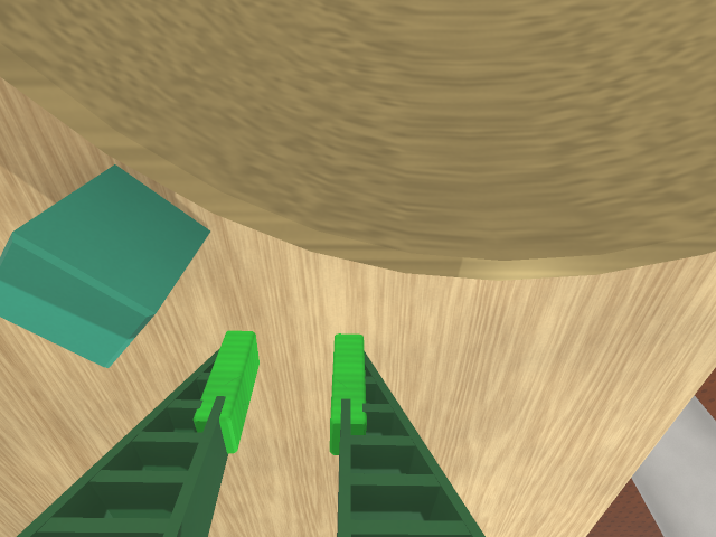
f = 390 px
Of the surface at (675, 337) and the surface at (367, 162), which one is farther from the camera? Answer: That would be the surface at (675, 337).
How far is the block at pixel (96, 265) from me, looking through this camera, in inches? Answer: I'd say 2.9 inches.
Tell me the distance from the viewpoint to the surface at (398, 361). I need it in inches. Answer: Looks like 5.3 inches.
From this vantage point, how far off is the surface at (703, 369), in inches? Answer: 5.3 inches.
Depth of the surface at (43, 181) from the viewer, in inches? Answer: It's about 3.9 inches away.
